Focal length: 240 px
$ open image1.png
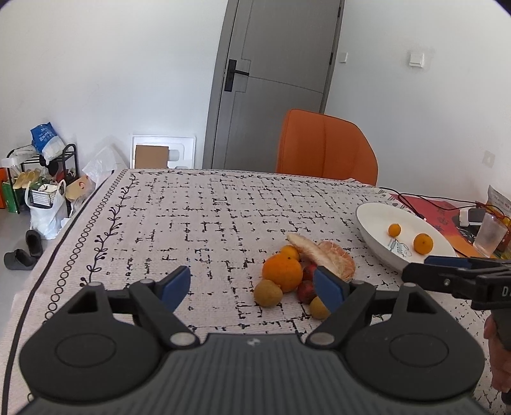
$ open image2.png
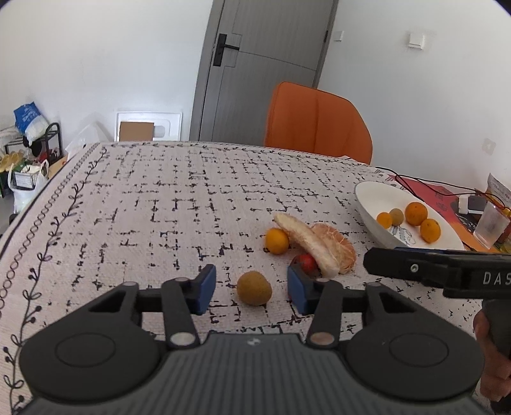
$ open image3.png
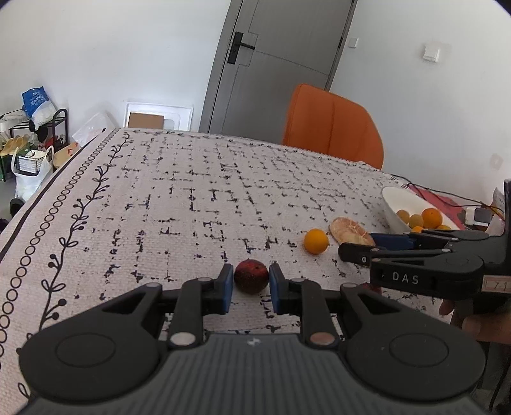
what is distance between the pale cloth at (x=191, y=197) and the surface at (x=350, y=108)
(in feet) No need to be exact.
3 feet
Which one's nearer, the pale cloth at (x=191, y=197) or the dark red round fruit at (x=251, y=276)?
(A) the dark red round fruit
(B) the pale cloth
A
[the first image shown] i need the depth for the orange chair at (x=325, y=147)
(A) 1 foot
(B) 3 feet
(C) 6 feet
B
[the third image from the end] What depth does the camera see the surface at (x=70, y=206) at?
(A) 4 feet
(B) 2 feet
A
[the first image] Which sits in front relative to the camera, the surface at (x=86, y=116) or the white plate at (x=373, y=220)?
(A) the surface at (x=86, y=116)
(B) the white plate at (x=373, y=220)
B
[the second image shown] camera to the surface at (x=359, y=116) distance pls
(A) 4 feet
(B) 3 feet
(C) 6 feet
B
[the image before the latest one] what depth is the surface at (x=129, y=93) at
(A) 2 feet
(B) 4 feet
B
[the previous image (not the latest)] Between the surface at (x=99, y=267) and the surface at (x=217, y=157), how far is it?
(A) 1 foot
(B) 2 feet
A
